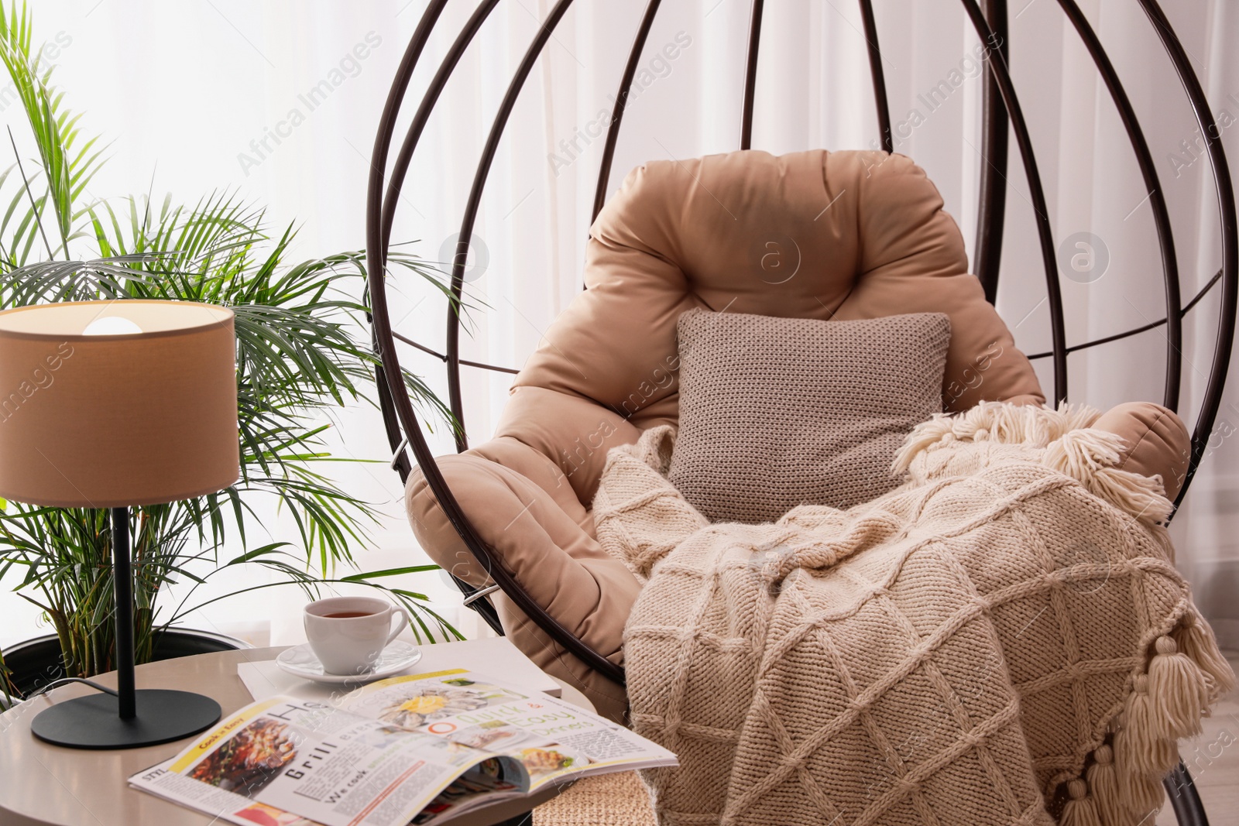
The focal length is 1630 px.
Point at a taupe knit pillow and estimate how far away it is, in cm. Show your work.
Position in the image: (798, 409)
Edge pixels: (672, 454), (945, 361)
Size in pixels = √((945 − 672)² + (454 − 361)²) = 288 px
True size ≈ 38.8 cm
Depth = focal length × true size ÷ size in pixels = 1630 × 38.8 ÷ 288 = 219.6 cm
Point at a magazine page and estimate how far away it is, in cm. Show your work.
Position in the image: (508, 724)
Edge pixels: (357, 691), (674, 763)
Size in pixels = √((674 − 357)² + (763 − 691)²) = 325 px
True size ≈ 29.2 cm
Depth = focal length × true size ÷ size in pixels = 1630 × 29.2 ÷ 325 = 146.4 cm
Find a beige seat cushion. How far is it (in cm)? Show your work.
Position in the image: (636, 361)
Edge pixels: (419, 540), (939, 206)
Size in pixels = √((939 − 419)² + (540 − 206)²) = 618 px
True size ≈ 87.4 cm
Depth = focal length × true size ÷ size in pixels = 1630 × 87.4 ÷ 618 = 230.5 cm
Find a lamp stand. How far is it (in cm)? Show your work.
Position in the image: (127, 701)
Edge pixels: (124, 745), (127, 508)
Size in pixels = √((127 − 124)² + (745 − 508)²) = 237 px
True size ≈ 22.1 cm
Depth = focal length × true size ÷ size in pixels = 1630 × 22.1 ÷ 237 = 152.0 cm
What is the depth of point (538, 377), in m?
2.272
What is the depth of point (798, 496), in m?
2.146
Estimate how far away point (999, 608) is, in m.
1.740
